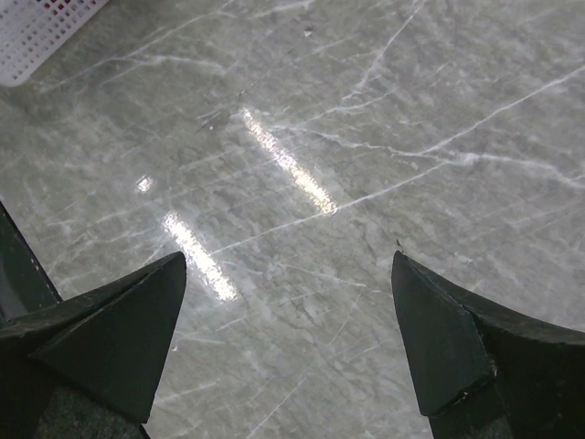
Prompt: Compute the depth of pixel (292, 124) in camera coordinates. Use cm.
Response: Estimated at 40.2 cm.

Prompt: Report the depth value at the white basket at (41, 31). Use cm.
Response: 47.0 cm, roughly.

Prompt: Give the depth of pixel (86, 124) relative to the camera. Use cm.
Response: Estimated at 44.1 cm.

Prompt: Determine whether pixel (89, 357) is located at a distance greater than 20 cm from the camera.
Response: no

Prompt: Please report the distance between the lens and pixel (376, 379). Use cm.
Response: I'd say 34.1 cm.

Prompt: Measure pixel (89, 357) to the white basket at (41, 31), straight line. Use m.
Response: ~0.559 m

